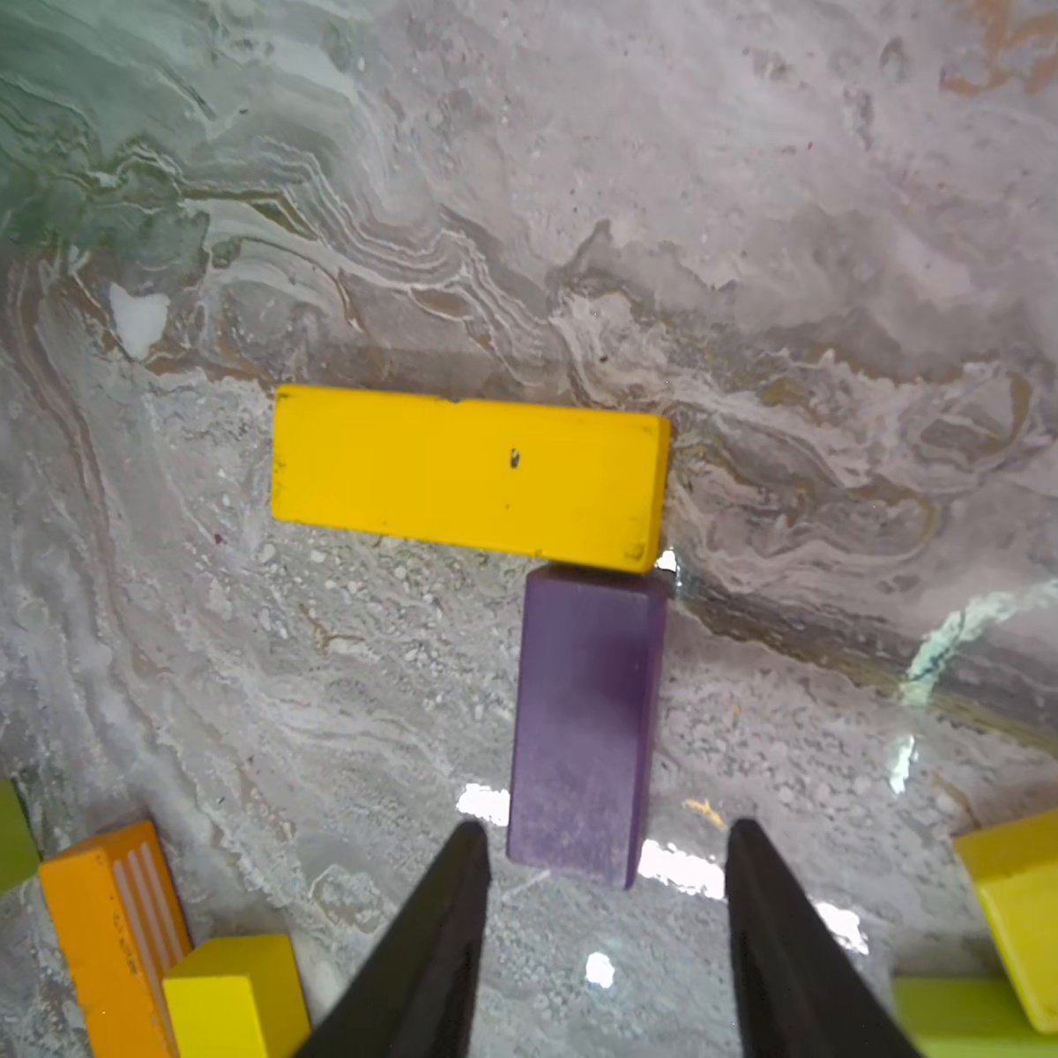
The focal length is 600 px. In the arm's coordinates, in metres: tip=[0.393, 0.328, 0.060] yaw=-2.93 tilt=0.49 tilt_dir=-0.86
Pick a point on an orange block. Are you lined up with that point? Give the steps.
Orange block: at (108, 890)
Going straight down, the gripper lands at: (638, 776)
Error right in the picture ≈ -0.147 m
Error up in the picture ≈ -0.048 m
Picture right, in the arm's axes = (cos(yaw), sin(yaw)) = (cos(-2.93), sin(-2.93)) = (-0.978, -0.210)
Picture up, in the arm's axes = (-sin(yaw), cos(yaw)) = (0.210, -0.978)
Move = error right × picture right + error up × picture up = -0.147 × (-0.978, -0.210) + (-0.048) × (0.210, -0.978) = (0.134, 0.078) m
New position = tip + move = (0.393, 0.328) + (0.134, 0.078) = (0.527, 0.406) m
Distance to move = √(0.134² + 0.078²) = 0.155 m
Lined up (within 0.02 m)? 0.155 ≥ 0.02, so no
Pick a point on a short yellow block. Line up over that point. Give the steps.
Short yellow block: at (232, 989)
Going straight down, the gripper lands at: (638, 776)
Error right in the picture ≈ -0.107 m
Error up in the picture ≈ -0.067 m
Picture right, in the arm's axes = (cos(yaw), sin(yaw)) = (cos(-2.93), sin(-2.93)) = (-0.978, -0.210)
Picture up, in the arm's axes = (-sin(yaw), cos(yaw)) = (0.210, -0.978)
Move = error right × picture right + error up × picture up = -0.107 × (-0.978, -0.210) + (-0.067) × (0.210, -0.978) = (0.091, 0.088) m
New position = tip + move = (0.393, 0.328) + (0.091, 0.088) = (0.484, 0.416) m
Distance to move = √(0.091² + 0.088²) = 0.127 m
Lined up before the move (within 0.02 m)? 0.127 ≥ 0.02, so no
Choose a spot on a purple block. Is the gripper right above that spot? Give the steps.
Purple block: at (591, 614)
Going straight down, the gripper lands at: (638, 776)
Error right in the picture ≈ -0.010 m
Error up in the picture ≈ 0.031 m
Picture right, in the arm's axes = (cos(yaw), sin(yaw)) = (cos(-2.93), sin(-2.93)) = (-0.978, -0.210)
Picture up, in the arm's axes = (-sin(yaw), cos(yaw)) = (0.210, -0.978)
Move = error right × picture right + error up × picture up = -0.010 × (-0.978, -0.210) + 0.031 × (0.210, -0.978) = (0.016, -0.028) m
New position = tip + move = (0.393, 0.328) + (0.016, -0.028) = (0.409, 0.300) m
Distance to move = √(0.016² + (-0.028)²) = 0.032 m
Lined up (within 0.02 m)? 0.032 ≥ 0.02, so no
